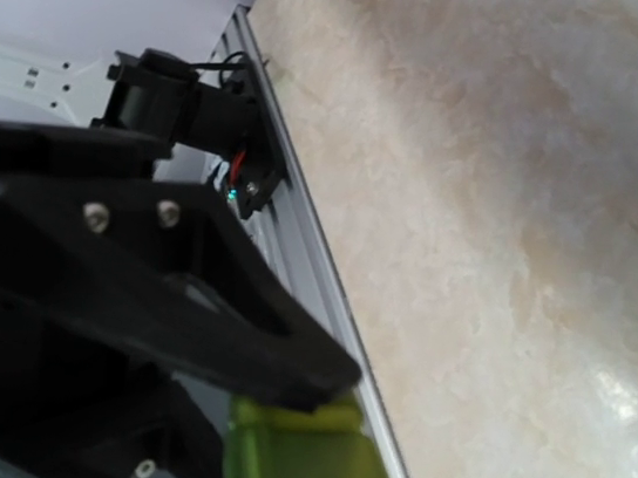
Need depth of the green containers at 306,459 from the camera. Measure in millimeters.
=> Estimated at 91mm.
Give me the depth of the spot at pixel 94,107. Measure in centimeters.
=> 47.4cm.
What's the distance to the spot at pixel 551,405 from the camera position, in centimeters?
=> It's about 24.7cm away.
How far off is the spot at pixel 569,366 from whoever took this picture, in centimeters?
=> The camera is 24.4cm from the spot at pixel 569,366.
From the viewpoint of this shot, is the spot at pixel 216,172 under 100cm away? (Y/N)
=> Y.
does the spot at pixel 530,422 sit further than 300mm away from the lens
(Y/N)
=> N.
